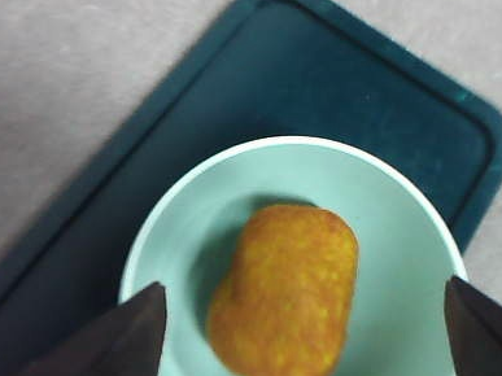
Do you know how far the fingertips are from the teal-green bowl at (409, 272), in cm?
12.1
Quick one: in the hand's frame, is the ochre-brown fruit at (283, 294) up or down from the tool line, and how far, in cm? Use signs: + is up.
-4.9
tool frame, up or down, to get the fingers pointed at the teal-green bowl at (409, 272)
down
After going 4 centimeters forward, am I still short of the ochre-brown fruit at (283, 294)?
Yes.
